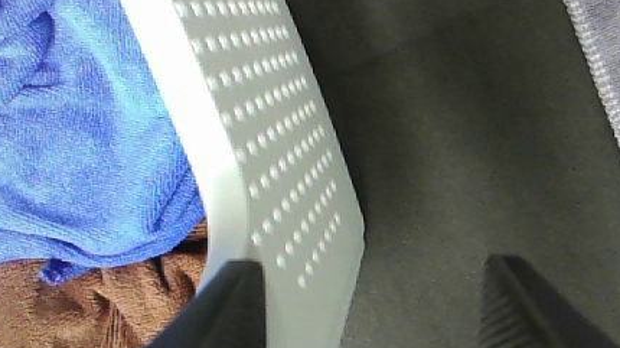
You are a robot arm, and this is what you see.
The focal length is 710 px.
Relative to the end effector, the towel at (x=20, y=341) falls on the left.
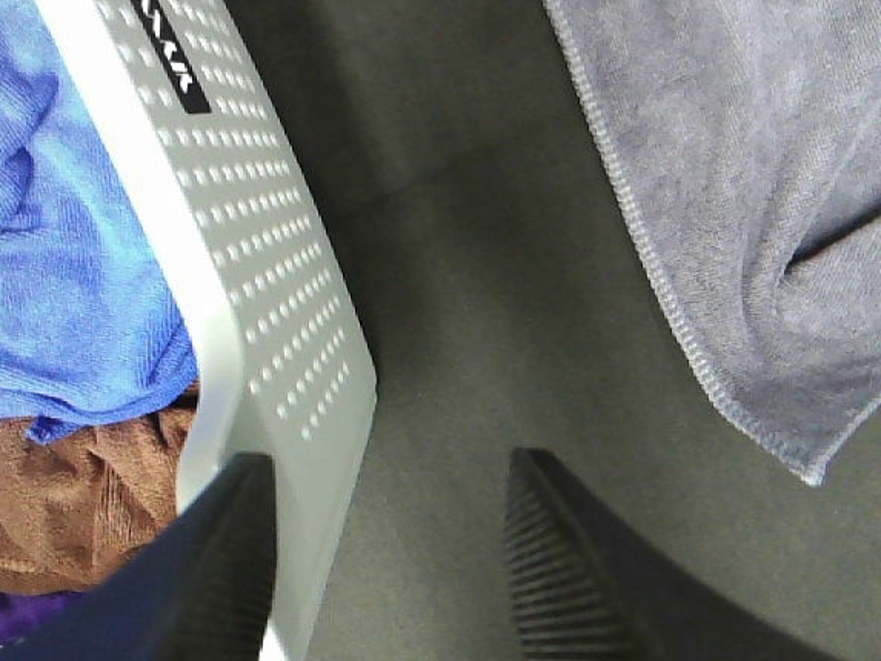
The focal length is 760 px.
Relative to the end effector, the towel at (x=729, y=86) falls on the right.
